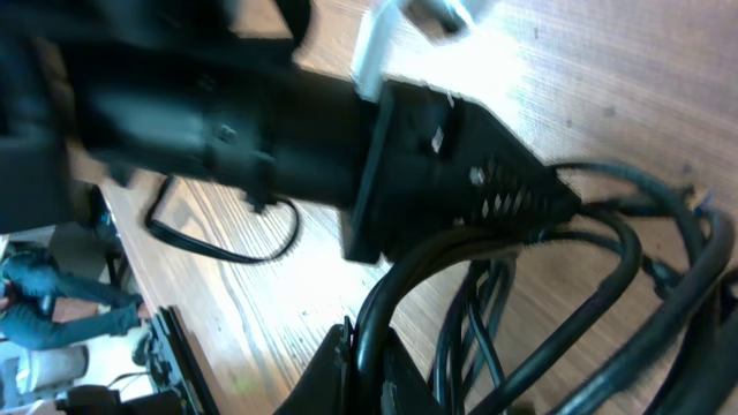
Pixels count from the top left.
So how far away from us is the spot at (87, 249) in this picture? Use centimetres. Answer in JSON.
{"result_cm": 223.5}
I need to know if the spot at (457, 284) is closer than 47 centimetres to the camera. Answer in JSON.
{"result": true}
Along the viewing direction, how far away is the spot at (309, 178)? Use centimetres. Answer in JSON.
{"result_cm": 14.0}
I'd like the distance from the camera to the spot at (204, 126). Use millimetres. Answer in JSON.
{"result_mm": 130}
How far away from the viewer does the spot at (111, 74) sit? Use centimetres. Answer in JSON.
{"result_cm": 12.3}
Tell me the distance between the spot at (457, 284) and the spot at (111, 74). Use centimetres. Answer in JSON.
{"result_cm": 25.0}
